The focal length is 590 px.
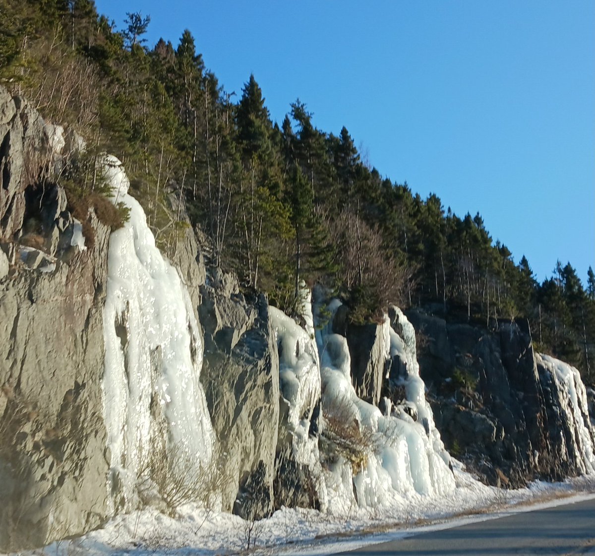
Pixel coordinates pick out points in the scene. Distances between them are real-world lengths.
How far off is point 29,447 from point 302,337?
12201 millimetres

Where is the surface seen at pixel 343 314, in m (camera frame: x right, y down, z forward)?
(2.23, 1.74, 28.25)

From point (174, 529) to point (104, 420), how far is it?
2805 mm

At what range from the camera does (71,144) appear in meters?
15.7

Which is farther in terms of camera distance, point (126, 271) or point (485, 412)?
point (485, 412)

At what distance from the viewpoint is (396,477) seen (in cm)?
2256

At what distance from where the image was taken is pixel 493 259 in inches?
1902

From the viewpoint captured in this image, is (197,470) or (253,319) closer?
(197,470)

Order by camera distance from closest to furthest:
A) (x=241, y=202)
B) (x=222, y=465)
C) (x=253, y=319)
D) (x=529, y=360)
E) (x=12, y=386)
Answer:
(x=12, y=386)
(x=222, y=465)
(x=253, y=319)
(x=241, y=202)
(x=529, y=360)

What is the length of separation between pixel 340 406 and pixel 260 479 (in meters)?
6.99

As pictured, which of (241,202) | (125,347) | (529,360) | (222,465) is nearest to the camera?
(125,347)

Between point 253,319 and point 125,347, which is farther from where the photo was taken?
point 253,319

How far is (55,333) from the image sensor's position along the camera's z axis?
38.0 feet

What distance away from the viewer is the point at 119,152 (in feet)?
60.1

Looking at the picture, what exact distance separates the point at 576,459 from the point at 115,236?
34.2 meters

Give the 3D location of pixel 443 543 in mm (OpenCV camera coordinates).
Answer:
(2902, 5272, 11680)

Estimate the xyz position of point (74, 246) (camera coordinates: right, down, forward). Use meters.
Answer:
(-4.94, -0.70, 13.02)

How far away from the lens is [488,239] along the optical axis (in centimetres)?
5253

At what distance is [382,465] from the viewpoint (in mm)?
22281

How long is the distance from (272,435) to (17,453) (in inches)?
341

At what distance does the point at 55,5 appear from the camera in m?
25.0

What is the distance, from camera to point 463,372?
1393 inches

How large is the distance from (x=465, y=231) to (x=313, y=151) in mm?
15721
